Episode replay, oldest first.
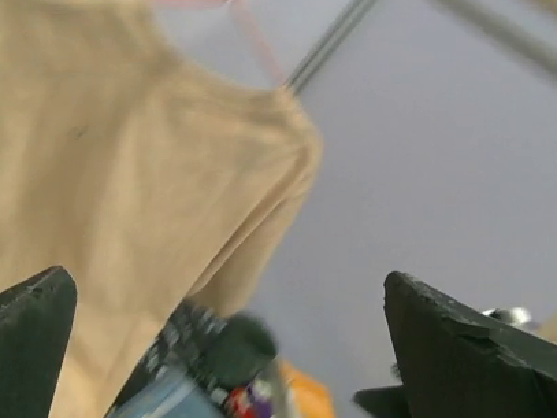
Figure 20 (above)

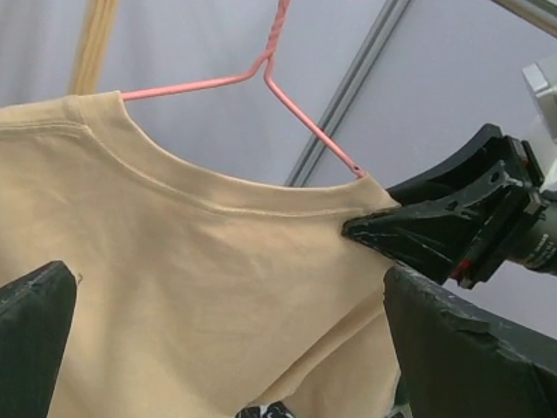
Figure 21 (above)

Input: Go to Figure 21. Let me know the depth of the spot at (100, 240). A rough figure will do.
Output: Roughly 35 centimeters.
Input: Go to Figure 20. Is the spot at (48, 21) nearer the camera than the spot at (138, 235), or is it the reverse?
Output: That would be the spot at (48, 21).
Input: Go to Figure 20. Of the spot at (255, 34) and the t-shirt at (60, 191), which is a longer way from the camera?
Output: The spot at (255, 34) is the more distant one.
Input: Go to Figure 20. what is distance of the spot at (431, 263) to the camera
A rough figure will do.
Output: Around 94 centimeters.
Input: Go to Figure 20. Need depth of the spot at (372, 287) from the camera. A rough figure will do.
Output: Roughly 99 centimeters from the viewpoint.
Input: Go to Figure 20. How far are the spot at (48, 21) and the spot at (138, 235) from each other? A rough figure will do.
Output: ~24 centimeters
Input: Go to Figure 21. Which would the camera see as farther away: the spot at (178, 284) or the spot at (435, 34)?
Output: The more distant is the spot at (435, 34).
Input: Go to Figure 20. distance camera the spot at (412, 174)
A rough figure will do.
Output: Close to 99 centimeters.
